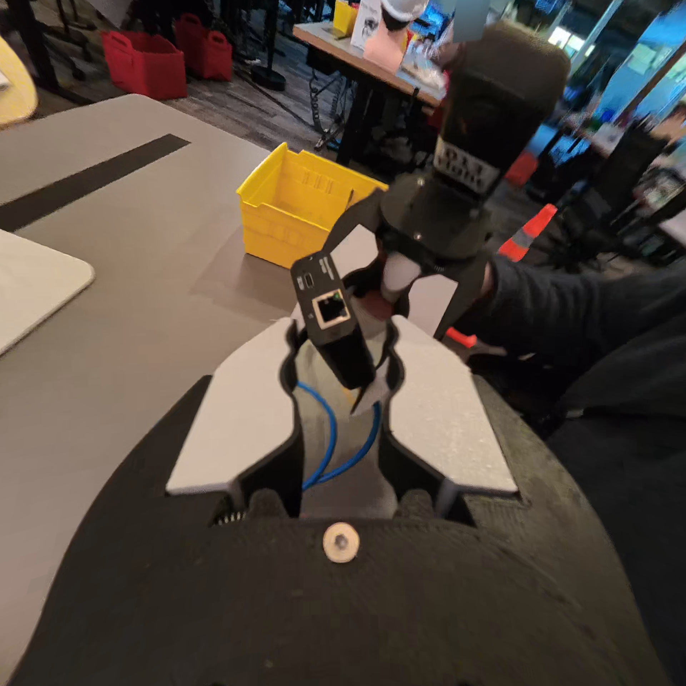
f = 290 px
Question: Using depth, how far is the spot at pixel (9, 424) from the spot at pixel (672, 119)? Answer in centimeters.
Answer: 427.6 cm

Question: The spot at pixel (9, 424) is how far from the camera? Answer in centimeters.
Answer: 25.5 cm

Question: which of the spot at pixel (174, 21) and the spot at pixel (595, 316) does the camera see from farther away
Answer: the spot at pixel (174, 21)

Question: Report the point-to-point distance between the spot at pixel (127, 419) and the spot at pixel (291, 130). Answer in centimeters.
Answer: 302.5 cm

